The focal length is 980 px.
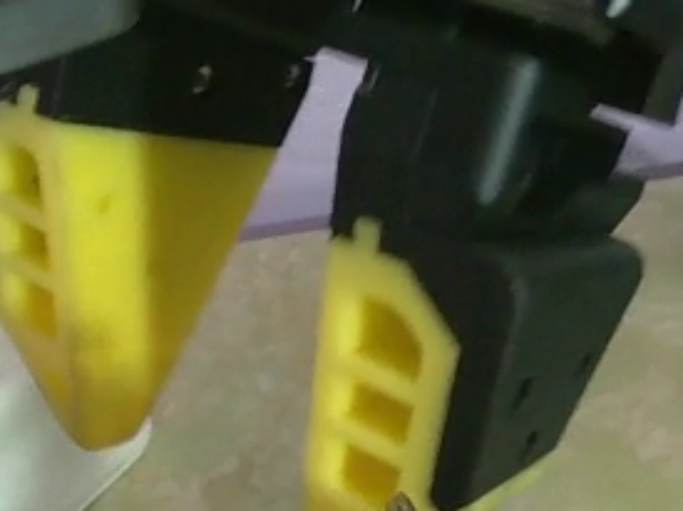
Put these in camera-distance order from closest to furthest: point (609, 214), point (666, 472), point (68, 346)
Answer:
point (609, 214) < point (68, 346) < point (666, 472)

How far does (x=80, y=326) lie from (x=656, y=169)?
0.618m

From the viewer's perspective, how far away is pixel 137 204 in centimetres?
16.0

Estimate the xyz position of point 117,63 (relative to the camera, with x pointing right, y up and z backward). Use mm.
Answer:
(-33, 28, -147)

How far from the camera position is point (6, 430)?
442mm

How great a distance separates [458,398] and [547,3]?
4.6 cm

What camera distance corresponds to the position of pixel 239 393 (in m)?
0.549

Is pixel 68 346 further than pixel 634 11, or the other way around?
pixel 68 346

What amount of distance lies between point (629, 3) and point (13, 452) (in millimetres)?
407

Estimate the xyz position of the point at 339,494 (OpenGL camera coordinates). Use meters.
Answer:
(0.000, -0.033, -0.133)

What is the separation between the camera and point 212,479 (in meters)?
0.484

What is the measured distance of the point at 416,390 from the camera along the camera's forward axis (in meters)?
0.119

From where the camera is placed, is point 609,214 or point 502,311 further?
point 609,214

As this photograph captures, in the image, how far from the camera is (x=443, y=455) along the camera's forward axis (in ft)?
0.395

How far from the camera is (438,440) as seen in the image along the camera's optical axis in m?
0.120

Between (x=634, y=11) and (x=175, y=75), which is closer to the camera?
(x=634, y=11)

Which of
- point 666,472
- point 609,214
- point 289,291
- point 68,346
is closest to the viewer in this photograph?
point 609,214

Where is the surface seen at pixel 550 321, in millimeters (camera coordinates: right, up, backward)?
(26, -8, -118)

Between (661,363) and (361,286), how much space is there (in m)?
0.391

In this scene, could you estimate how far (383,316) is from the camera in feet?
0.399

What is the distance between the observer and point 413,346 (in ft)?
0.407

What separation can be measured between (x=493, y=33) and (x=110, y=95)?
62 millimetres

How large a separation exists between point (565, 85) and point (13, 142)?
0.275ft
